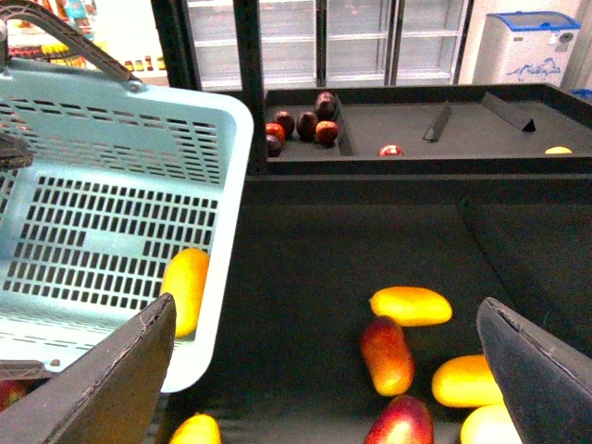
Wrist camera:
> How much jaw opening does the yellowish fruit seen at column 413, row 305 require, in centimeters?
6.2 centimeters, roughly.
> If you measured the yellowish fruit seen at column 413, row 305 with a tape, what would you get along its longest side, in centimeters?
I'd say 12.4 centimeters.
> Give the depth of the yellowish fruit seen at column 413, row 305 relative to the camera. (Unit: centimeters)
It's 57.2 centimeters away.
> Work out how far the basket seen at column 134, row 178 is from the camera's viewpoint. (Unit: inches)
21.8 inches from the camera.
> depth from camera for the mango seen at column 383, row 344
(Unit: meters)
I'd estimate 0.504 meters.
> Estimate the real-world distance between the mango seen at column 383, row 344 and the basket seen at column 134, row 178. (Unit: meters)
roughly 0.436 meters
